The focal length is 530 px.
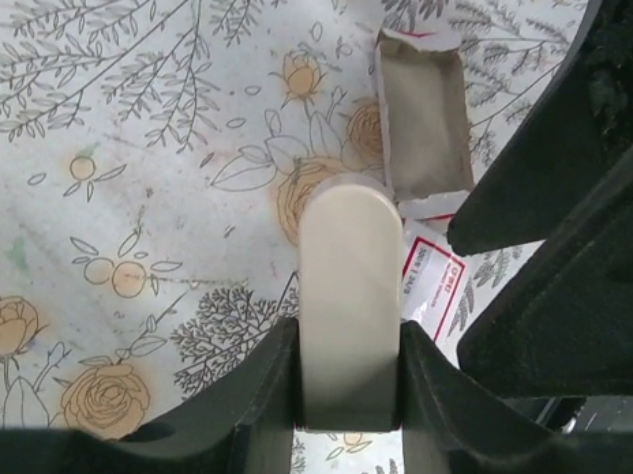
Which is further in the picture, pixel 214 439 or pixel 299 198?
pixel 299 198

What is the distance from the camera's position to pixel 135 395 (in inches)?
7.30

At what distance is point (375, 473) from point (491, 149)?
0.15 m

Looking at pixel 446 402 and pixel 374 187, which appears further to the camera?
pixel 374 187

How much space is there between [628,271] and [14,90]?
19.6cm

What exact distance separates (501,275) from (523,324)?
0.483 feet

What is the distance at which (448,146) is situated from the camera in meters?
0.23

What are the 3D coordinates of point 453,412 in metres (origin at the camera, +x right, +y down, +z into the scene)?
(0.022, 0.028, 0.081)

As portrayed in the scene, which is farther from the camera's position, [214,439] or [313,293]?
[313,293]

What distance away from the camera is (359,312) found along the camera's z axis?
113 millimetres

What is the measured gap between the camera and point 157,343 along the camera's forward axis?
7.49 inches

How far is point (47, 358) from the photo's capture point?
0.18m

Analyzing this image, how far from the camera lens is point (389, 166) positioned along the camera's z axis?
22.1 cm

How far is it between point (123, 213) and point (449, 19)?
0.552 feet

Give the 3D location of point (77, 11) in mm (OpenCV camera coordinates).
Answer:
(-86, -81, 202)

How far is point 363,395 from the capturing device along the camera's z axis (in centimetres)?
11.9

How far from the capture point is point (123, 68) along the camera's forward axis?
7.98 inches

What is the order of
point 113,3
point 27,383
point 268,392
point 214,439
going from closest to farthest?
point 214,439
point 268,392
point 27,383
point 113,3

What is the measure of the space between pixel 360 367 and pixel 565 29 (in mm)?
235

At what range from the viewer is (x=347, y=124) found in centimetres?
22.4

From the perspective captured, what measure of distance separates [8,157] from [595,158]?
19.4cm

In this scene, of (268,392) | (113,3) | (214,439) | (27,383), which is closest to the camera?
(214,439)

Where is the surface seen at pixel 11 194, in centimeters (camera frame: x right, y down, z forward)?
(-10.1, -1.4, 18.6)
